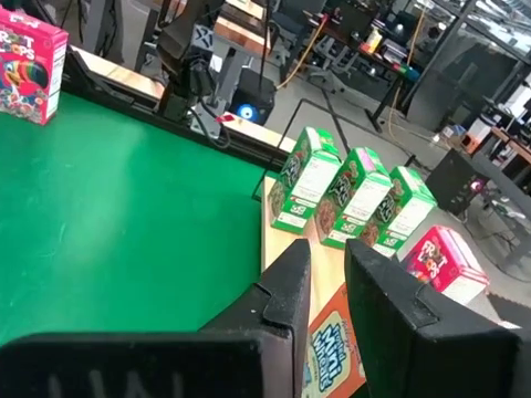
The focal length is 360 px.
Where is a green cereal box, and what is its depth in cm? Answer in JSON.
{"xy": [311, 166], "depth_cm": 41.7}
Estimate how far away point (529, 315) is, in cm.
244.6
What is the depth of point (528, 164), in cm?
334.6
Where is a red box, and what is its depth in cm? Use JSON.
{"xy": [23, 43], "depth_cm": 41.6}
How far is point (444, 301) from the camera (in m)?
0.068
